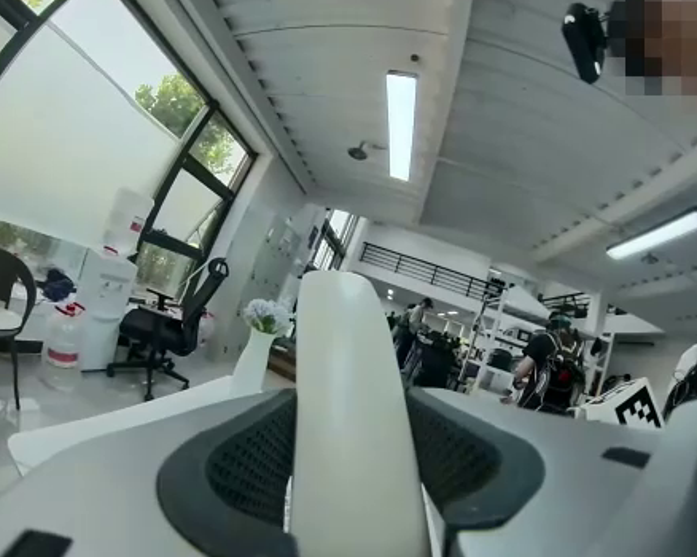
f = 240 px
Checking: how far is the spot at pixel (385, 279) from my camera right now?
4.49 metres.

Which is nearer in depth, the spot at pixel (495, 368) or the spot at pixel (311, 209)?
The spot at pixel (495, 368) is closer.

Depth to the spot at pixel (330, 252), please.
The camera is 4.82 metres from the spot at pixel (330, 252).

Depth estimate for the spot at pixel (198, 134), please.
Roughly 1.98 metres from the viewpoint.

